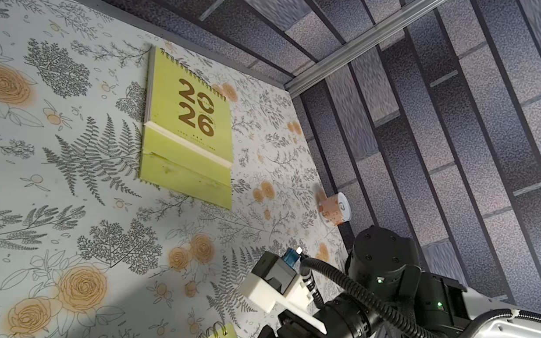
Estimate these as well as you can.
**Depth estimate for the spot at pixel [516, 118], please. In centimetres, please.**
64.2 cm

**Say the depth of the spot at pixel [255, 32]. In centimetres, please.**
69.0 cm

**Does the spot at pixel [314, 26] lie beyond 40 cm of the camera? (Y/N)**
Y

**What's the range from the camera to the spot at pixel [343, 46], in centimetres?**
86.4 cm

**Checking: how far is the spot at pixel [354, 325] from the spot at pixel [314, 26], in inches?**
25.8 in

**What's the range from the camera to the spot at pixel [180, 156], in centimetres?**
46.6 cm

